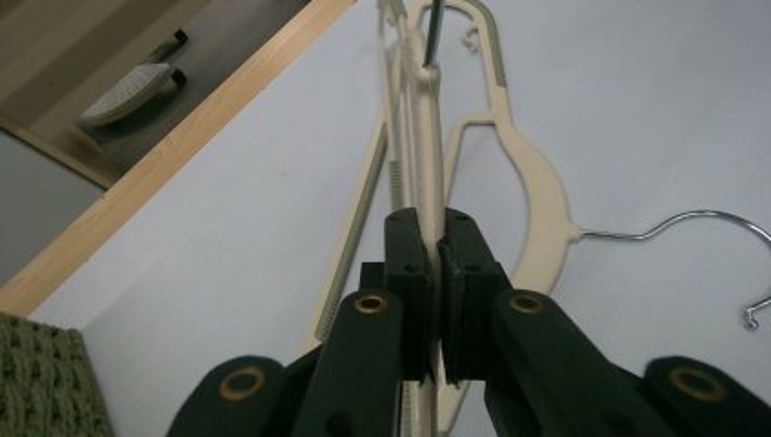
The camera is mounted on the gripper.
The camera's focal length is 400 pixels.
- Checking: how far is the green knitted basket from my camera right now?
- ~213mm
